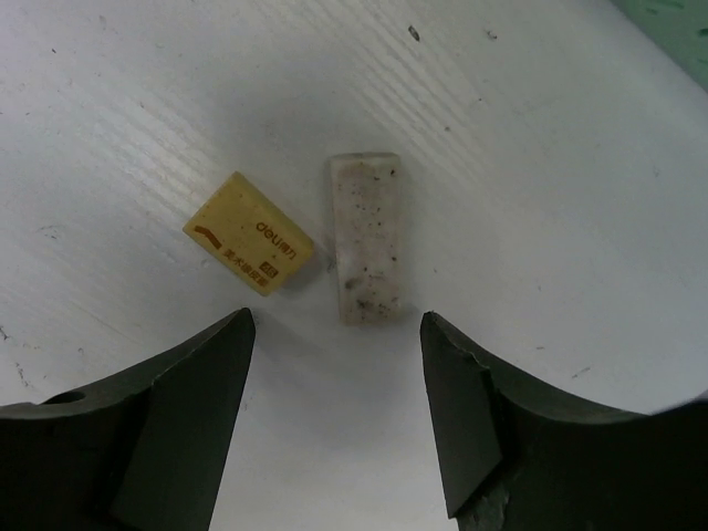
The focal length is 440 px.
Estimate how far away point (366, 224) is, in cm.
12.9
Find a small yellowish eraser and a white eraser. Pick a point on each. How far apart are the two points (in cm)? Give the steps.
Small yellowish eraser: at (237, 226), depth ≈ 12.4 cm
White eraser: at (365, 177), depth ≈ 12.3 cm
Difference across the image ≈ 3.9 cm
Depth difference = 12.4 - 12.3 = 0.1 cm
Total distance = √(difference across the image² + depth difference²) = √(3.9² + 0.1²) = 3.9 cm
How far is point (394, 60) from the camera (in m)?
0.120
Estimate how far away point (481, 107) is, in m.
0.128
